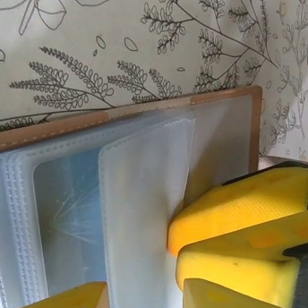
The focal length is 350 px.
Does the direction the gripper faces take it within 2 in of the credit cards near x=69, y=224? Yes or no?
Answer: yes
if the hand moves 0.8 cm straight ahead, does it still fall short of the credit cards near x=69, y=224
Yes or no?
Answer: yes
